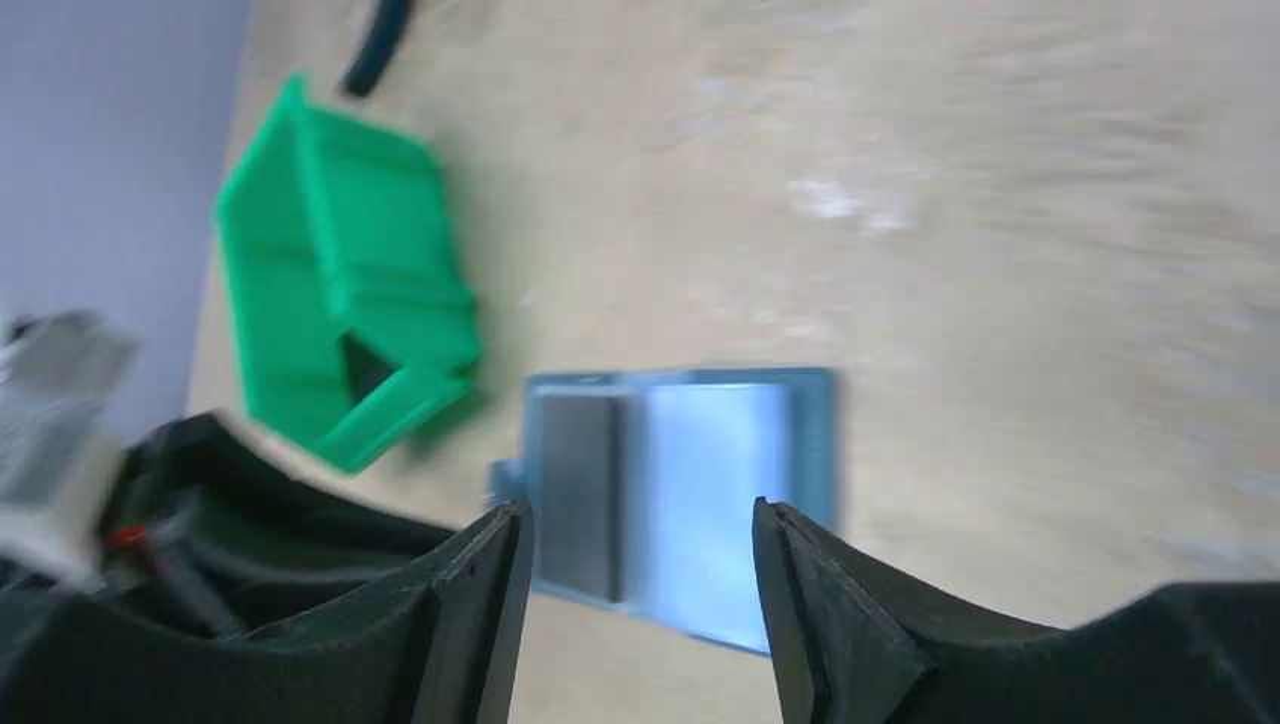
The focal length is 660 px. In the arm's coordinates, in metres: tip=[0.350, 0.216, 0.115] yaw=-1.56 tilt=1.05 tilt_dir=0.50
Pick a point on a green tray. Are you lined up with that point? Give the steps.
Green tray: at (353, 302)
Going straight down, the gripper lands at: (834, 459)
Error right in the picture ≈ -0.192 m
Error up in the picture ≈ 0.065 m
Picture right, in the arm's axes = (cos(yaw), sin(yaw)) = (cos(-1.56), sin(-1.56)) = (0.011, -1.000)
Picture up, in the arm's axes = (-sin(yaw), cos(yaw)) = (1.000, 0.011)
Move = error right × picture right + error up × picture up = -0.192 × (0.011, -1.000) + 0.065 × (1.000, 0.011) = (0.063, 0.193) m
Target = tip + move = (0.350, 0.216) + (0.063, 0.193) = (0.413, 0.409) m
Distance to move = √(0.063² + 0.193²) = 0.203 m
Lined up (within 0.02 m)? 0.203 ≥ 0.02, so no
